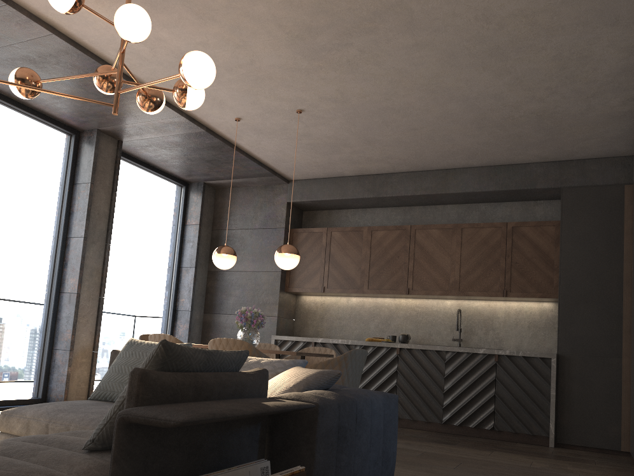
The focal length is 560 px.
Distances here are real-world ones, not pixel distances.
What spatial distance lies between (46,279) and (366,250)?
3.72 metres

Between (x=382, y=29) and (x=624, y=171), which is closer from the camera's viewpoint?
(x=382, y=29)

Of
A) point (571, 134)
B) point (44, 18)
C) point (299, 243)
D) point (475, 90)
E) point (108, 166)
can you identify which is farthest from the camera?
point (299, 243)

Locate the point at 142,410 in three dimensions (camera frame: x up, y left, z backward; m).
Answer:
(-0.50, 0.51, -1.60)

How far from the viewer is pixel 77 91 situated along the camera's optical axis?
535 cm

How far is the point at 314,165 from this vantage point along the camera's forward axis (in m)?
7.03

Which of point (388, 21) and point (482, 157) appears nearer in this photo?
point (388, 21)

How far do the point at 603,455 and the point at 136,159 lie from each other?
20.2ft

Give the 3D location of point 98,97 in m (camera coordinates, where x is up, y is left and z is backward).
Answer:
(1.32, 2.06, -5.43)

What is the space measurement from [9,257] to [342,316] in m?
3.98

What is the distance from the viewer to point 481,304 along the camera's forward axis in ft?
22.1

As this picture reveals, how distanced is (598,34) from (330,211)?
440 centimetres

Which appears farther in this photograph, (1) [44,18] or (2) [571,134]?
(2) [571,134]

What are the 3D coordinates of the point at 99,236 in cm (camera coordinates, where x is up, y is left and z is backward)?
(2, 240, -622)

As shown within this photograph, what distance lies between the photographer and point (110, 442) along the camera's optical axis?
1903 mm

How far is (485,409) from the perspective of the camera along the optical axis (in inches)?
234

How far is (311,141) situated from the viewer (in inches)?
247

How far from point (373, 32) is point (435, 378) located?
380 centimetres

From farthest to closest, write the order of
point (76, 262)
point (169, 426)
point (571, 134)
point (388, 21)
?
1. point (76, 262)
2. point (571, 134)
3. point (388, 21)
4. point (169, 426)

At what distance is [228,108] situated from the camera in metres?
5.57

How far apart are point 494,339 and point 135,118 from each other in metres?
4.70

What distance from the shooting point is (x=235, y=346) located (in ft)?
14.1

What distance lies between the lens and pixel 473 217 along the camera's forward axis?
7023mm
